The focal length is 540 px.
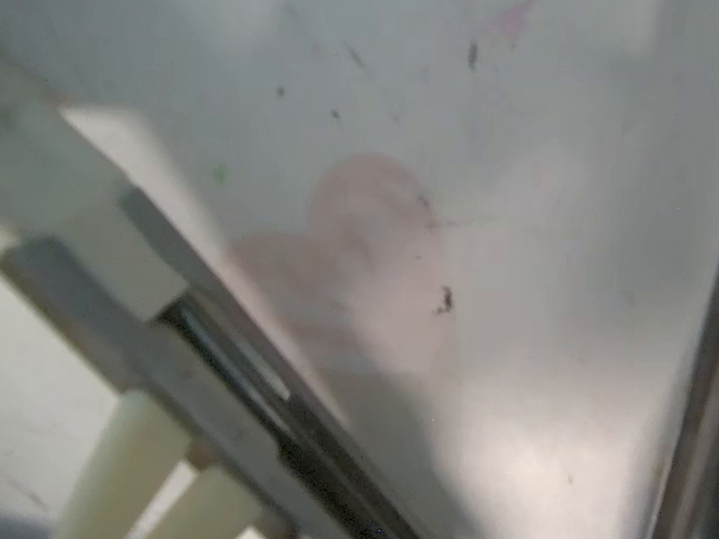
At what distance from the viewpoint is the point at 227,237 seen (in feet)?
0.291

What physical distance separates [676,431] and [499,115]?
56 mm

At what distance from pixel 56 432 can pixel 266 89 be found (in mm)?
68

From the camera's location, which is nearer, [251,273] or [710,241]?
[710,241]

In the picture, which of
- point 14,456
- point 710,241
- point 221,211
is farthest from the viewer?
point 14,456

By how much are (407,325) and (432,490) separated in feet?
0.100

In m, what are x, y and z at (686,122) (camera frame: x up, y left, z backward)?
(0.019, -0.043, -0.063)

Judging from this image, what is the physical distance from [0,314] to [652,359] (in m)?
0.102

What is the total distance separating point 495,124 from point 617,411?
48 mm

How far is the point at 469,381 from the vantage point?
0.284 feet

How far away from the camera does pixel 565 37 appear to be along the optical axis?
2.54 inches

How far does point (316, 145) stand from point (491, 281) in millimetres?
31

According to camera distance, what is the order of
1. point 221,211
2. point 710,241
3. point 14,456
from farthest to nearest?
point 14,456 > point 221,211 > point 710,241

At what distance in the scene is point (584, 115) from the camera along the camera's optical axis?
2.64 inches

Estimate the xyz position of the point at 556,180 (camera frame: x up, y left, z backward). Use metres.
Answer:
(0.012, -0.028, -0.071)

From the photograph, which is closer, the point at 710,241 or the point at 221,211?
the point at 710,241

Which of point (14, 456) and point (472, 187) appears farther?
point (14, 456)

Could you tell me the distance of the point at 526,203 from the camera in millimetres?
74

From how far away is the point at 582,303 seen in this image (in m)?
0.076

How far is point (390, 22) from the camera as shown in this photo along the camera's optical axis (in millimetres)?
71

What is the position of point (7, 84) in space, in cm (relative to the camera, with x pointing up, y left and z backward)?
(2.2, 4.2, -8.4)

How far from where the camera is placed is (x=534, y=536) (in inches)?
3.71

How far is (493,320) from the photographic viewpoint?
3.21 inches
